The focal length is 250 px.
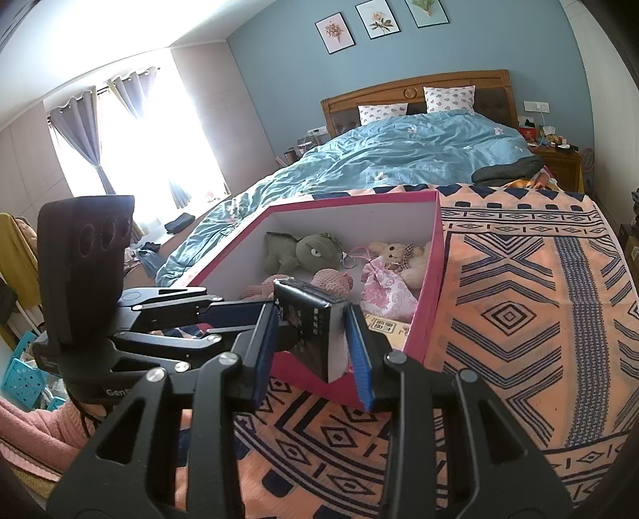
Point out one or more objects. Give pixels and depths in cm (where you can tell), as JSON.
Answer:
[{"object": "pack", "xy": [315, 331], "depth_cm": 12.0}, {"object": "orange blanket", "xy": [519, 319]}, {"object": "pale carton", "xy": [387, 327]}]

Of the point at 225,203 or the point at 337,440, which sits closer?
the point at 337,440

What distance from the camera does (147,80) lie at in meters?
1.634

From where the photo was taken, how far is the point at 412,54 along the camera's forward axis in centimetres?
136.6

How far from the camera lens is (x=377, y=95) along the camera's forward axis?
5.533 ft

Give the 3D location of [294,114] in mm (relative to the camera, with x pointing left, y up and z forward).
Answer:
(169, 1441, 2304)

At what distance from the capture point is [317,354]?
0.401 feet

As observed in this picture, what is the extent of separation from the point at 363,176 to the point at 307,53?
187.9 centimetres

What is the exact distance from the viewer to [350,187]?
823mm

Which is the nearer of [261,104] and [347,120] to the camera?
[347,120]

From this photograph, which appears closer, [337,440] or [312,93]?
[337,440]

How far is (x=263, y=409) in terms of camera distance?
0.776 ft

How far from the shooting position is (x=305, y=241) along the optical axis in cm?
37.5

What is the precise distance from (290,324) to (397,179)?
2.399 ft

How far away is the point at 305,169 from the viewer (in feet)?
4.658

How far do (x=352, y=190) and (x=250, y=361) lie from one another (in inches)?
23.99

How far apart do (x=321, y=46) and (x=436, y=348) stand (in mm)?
2459

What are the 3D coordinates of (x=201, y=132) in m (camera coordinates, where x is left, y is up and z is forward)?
(1.108, 1.214, 2.127)
